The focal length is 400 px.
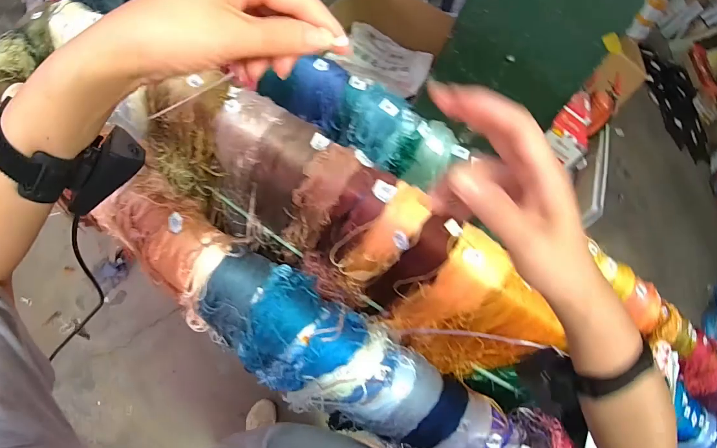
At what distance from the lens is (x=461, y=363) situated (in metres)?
0.696

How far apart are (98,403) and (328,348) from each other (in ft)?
4.004

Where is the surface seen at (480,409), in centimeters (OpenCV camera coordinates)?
(18.7, 26.3, 50.9)

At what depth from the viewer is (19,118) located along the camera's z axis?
0.148 m

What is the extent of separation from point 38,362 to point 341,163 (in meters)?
0.416

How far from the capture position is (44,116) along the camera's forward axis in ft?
0.496

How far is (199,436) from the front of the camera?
3.795 ft

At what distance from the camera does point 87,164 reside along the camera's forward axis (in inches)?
8.46

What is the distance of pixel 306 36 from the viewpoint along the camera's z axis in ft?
0.662

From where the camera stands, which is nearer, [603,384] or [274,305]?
[603,384]

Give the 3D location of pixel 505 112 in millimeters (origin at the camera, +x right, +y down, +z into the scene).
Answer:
(88, -62, 216)

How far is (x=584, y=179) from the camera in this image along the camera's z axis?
169.7 cm

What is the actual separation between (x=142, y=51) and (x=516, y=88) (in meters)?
1.116

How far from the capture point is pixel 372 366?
48.6cm

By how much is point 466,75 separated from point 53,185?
45.14 inches

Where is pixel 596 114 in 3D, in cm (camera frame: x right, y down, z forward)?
(103.9, -42.3, 142.7)

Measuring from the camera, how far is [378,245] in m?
0.537

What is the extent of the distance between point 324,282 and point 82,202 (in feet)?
1.464

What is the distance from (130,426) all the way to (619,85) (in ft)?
7.764
